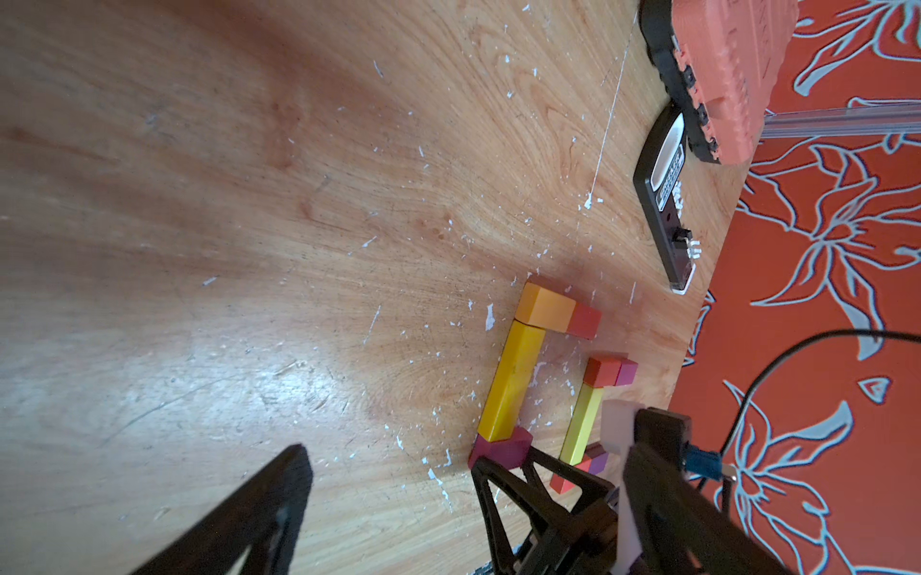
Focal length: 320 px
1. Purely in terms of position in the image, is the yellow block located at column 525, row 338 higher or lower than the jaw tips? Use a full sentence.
The yellow block located at column 525, row 338 is higher in the image.
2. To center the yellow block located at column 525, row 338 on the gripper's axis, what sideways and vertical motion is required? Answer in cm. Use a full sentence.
In the gripper's own frame, pointing the fingers straight at the yellow block located at column 525, row 338 calls for a shift of 4.8 cm to the right and 6.7 cm down.
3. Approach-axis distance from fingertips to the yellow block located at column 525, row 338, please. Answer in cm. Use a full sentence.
Counting only the direction the gripper points, the yellow block located at column 525, row 338 is ahead of the jaw tips by 14.5 cm.
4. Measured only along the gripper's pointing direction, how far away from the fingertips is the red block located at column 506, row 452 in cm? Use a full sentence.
In the gripper's forward direction, the gap from the tips to the red block located at column 506, row 452 measures 11.7 cm.
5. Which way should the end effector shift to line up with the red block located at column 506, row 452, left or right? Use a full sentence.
Horizontally, the red block located at column 506, row 452 is offset from the gripper to the right.
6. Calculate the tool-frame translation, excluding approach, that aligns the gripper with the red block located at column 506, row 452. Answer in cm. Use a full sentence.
The in-plane displacement from the gripper axis to the red block located at column 506, row 452 amounts to 3.5 cm to the right and 15.6 cm down.
